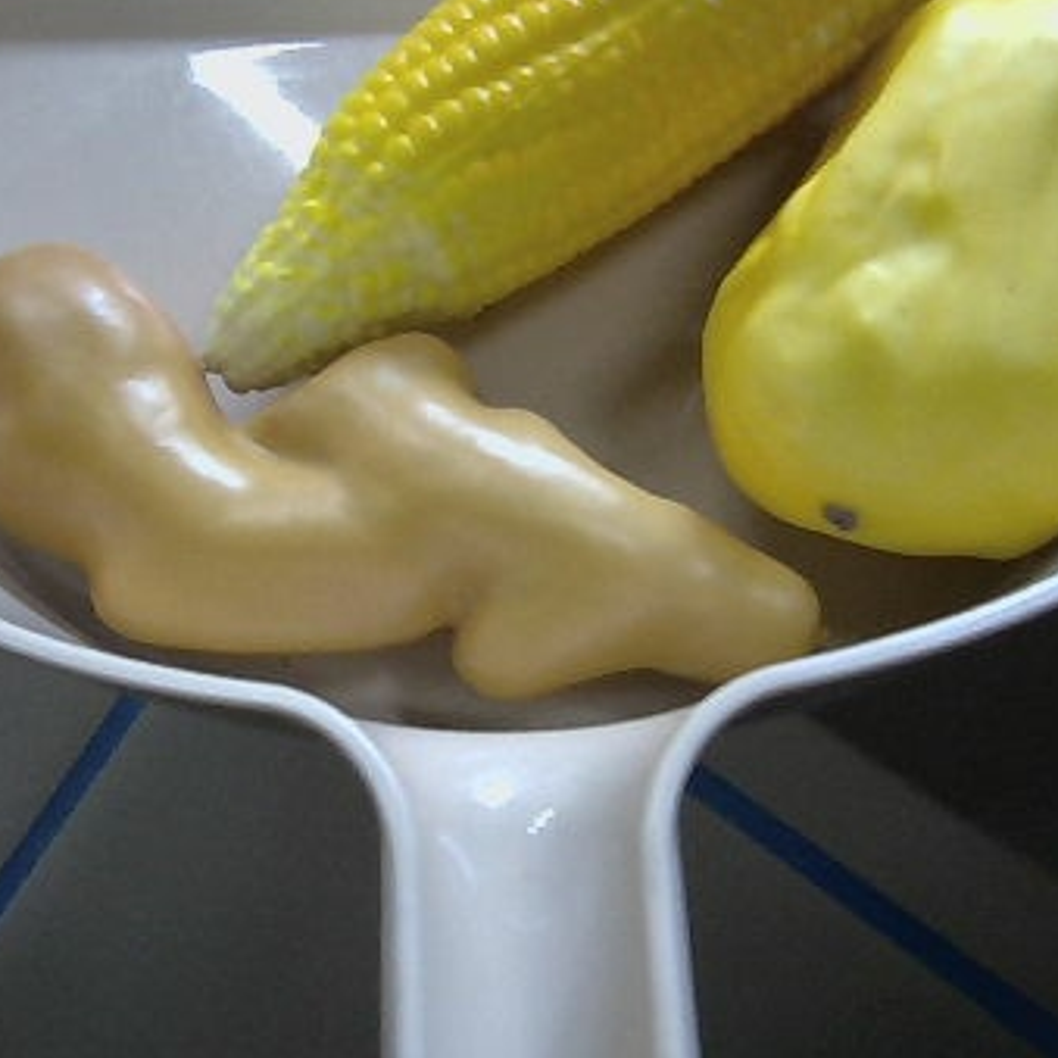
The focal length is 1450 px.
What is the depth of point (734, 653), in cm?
18.0
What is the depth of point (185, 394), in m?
0.194
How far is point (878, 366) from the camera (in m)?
0.181
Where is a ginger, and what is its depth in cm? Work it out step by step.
Pixel: (382, 510)
Edges: (328, 651), (408, 334)
Apparent span = √((408 − 328)² + (651 − 334)²) = 327 px
True span ≈ 4.4 cm
Depth = focal length × true span / apparent span = 1450 × 4.4 / 327 = 19.5 cm
